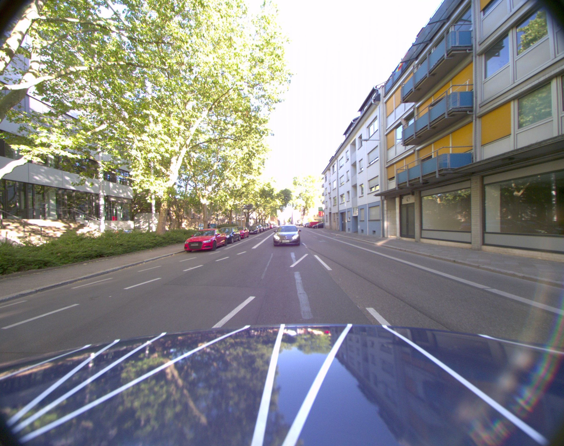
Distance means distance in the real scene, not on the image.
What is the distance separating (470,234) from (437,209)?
3.78m

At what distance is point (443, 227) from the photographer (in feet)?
41.9

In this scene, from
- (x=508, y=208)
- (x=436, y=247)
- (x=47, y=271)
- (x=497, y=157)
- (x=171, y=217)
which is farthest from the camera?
(x=171, y=217)

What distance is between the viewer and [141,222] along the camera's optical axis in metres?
36.9

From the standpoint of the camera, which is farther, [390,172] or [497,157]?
[390,172]

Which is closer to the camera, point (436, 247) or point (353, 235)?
point (436, 247)

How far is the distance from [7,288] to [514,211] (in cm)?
2395

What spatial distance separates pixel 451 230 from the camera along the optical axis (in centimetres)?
1275

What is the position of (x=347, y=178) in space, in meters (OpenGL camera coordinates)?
(9.10, 6.64, -27.91)

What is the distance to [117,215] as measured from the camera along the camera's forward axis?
26.3 m

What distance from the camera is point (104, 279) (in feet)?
23.0

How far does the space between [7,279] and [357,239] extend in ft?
65.2

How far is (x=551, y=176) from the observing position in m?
6.51

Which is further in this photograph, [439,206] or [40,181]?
[40,181]

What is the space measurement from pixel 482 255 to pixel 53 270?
56.7 ft

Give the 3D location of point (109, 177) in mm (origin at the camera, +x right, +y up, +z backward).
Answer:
(-21482, 5838, -24462)

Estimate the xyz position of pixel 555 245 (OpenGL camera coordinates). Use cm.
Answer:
(889, -65, -646)

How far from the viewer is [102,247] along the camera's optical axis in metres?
10.1

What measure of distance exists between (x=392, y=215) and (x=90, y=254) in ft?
64.7

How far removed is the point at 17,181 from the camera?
15900 mm

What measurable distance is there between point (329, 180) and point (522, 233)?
2943 cm

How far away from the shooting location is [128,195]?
27162mm

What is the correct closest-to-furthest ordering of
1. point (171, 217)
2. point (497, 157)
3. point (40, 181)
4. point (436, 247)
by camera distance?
point (497, 157) → point (436, 247) → point (40, 181) → point (171, 217)
